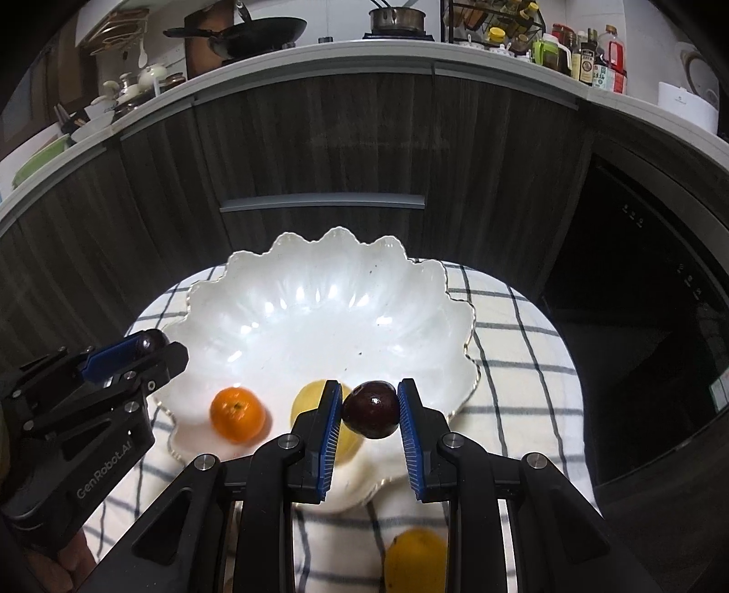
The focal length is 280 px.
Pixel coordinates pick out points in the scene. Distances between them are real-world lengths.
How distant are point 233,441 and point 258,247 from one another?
73.0cm

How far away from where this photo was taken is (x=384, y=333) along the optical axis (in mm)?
290

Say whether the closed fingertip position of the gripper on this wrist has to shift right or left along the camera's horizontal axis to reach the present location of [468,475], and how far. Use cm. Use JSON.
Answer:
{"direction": "right", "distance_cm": 2.3}

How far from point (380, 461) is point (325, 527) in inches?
2.90

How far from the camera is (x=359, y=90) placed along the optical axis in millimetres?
463

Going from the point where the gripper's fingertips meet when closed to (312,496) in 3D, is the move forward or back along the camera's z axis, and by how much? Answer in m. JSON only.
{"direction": "back", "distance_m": 0.069}

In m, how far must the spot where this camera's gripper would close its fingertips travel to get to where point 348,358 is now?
0.14

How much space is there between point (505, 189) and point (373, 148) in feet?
1.09

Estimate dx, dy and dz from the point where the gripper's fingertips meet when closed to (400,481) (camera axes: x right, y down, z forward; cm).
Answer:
(2.4, 9.8, 6.9)

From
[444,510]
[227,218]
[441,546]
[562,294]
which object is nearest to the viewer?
[441,546]

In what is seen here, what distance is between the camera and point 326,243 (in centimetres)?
31.5

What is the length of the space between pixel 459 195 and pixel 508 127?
0.718ft

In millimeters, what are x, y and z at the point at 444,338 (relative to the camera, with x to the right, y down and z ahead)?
(66, 21, 240)

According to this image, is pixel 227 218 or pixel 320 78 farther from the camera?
pixel 227 218

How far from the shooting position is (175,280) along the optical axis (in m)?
0.96

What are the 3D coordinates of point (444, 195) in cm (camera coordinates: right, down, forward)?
(18.5, -29.2, 62.8)

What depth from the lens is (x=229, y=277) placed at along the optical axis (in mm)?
289

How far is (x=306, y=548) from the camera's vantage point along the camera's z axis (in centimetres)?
15.8

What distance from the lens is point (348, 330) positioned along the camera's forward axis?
29.9 centimetres

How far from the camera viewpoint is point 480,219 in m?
0.66

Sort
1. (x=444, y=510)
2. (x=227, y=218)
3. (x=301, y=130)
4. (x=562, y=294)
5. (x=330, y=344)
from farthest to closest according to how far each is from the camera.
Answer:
1. (x=227, y=218)
2. (x=562, y=294)
3. (x=301, y=130)
4. (x=330, y=344)
5. (x=444, y=510)

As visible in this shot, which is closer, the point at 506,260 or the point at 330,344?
the point at 330,344

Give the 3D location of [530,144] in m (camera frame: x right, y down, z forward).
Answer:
(0.373, -0.393, 0.486)

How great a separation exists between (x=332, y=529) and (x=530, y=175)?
754 mm

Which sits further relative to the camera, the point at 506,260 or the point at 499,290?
the point at 506,260

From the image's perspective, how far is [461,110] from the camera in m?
0.47

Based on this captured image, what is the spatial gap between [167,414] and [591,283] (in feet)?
2.54
